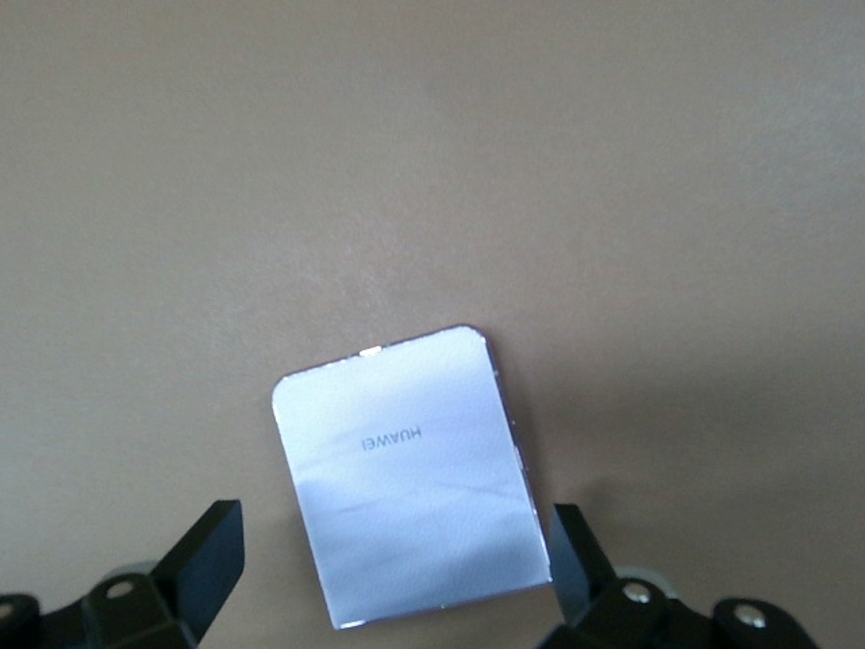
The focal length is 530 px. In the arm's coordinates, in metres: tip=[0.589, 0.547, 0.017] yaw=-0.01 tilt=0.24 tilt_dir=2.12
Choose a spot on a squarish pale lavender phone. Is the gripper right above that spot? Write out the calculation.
Squarish pale lavender phone: at (407, 473)
Where the gripper would land: (405, 511)
Error right in the image ≈ 0.001 m
Error up in the image ≈ 0.012 m
Image right, in the arm's axes = (cos(yaw), sin(yaw)) = (cos(-0.01), sin(-0.01)) = (1.000, -0.010)
Image up, in the arm's axes = (-sin(yaw), cos(yaw)) = (0.010, 1.000)
Move = error right × image right + error up × image up = 0.001 × (1.000, -0.010) + 0.012 × (0.010, 1.000) = (0.001, 0.012) m
Target = tip + move = (0.589, 0.547) + (0.001, 0.012) = (0.590, 0.559) m
Length of the move = √(0.001² + 0.012²) = 0.012 m
Lined up (within 0.02 m)? 0.012 < 0.02, so yes
